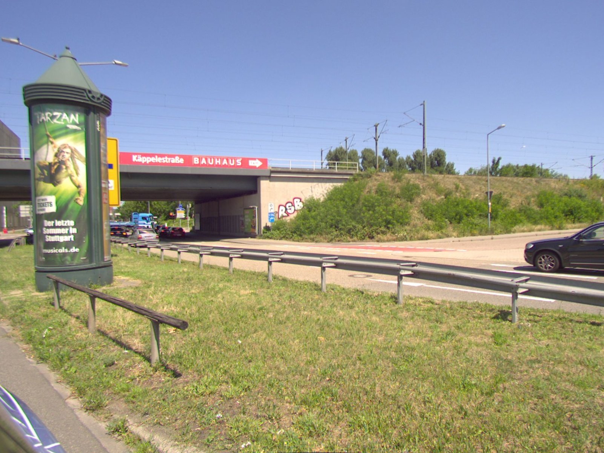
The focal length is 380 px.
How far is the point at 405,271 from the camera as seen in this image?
22.1ft

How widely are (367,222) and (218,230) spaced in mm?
25344

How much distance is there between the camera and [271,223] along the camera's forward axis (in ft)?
121

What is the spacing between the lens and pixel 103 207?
29.7 ft

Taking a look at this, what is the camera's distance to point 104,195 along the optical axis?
9093mm

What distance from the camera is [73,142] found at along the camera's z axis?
8.50 meters

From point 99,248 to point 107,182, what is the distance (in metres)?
1.50

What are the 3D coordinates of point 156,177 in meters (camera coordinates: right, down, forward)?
(-13.64, -4.44, 36.07)

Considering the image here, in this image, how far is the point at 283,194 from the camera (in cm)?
3828

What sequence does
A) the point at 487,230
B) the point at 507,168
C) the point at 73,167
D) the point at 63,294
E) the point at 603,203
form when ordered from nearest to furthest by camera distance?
the point at 63,294, the point at 73,167, the point at 487,230, the point at 603,203, the point at 507,168

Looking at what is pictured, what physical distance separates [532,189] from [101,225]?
50.9 meters

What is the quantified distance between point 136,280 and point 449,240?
79.6ft

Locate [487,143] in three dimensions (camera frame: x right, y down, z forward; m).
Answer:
(15.63, -6.77, 30.97)

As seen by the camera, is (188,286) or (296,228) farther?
(296,228)

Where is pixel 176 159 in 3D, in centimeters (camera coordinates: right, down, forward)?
(-1131, -584, 3465)

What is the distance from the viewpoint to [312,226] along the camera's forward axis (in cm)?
3274

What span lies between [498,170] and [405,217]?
37795 mm

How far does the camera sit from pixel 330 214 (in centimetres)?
3290

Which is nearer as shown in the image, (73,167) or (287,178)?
(73,167)

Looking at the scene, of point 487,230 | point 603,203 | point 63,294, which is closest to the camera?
point 63,294

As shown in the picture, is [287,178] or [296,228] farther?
[287,178]

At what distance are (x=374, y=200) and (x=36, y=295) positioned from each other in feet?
94.7

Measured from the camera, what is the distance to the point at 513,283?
17.1 feet
